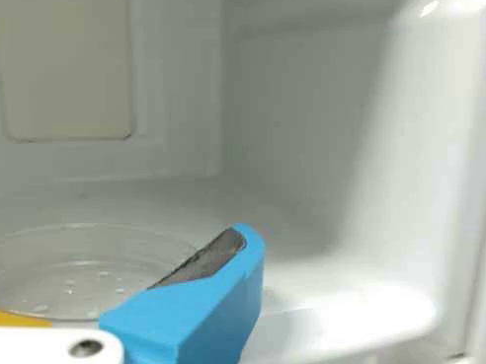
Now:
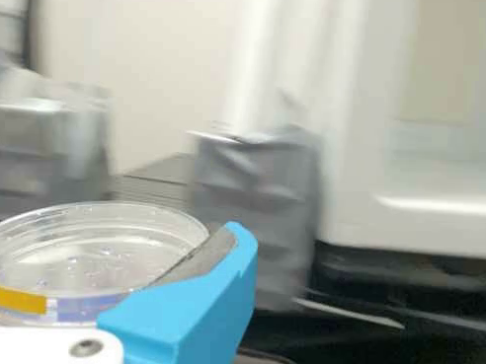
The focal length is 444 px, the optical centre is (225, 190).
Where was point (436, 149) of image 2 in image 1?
[99, 183]
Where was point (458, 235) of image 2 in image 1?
out of view
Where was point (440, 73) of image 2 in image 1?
[76, 74]
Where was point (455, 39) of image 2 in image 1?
[87, 23]
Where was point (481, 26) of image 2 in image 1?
[119, 2]
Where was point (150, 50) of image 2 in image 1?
out of view
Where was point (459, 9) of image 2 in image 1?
out of view
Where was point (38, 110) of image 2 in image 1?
out of view
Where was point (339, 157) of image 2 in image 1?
out of view
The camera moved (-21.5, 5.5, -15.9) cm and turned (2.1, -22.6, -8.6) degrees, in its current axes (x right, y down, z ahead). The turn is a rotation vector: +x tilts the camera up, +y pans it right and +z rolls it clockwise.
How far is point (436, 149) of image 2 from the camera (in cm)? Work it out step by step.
Match in image 1: (99, 183)
Lens distortion: small
With the camera's turn undone = (99, 183) rotated by (-2.1, 22.6, 8.6) degrees = (278, 194)
Parallax in x = 278 − 436 = -158 px
Pixels from centre = 278 − 225 = 53 px
Depth = (focal length × move right − pixels from centre × move ahead) / parallax = (444 × (-21.5) − 53 × (-15.9)) / (-158) = (-9546 − (-842.7)) / (-158) = -8703.3 / (-158) = 55.1 cm
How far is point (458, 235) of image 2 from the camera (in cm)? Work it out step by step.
Match in image 1: out of view, so can't triangulate
Estimated depth ≈ 31.4 cm
